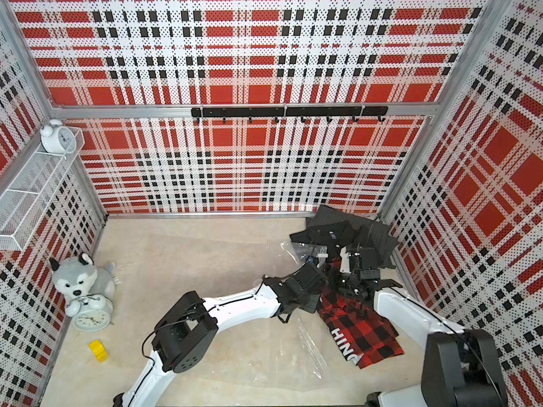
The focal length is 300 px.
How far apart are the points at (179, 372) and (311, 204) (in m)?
0.953
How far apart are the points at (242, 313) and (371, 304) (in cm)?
29.3
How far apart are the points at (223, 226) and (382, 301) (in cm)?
70.8
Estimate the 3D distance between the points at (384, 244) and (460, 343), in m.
0.683
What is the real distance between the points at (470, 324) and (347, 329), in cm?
32.9
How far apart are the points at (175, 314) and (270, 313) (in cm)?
20.4
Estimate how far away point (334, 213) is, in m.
1.218
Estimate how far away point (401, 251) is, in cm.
116.6
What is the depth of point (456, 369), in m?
0.437
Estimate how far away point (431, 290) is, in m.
0.993
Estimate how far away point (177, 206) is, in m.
1.279
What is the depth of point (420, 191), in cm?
104.6
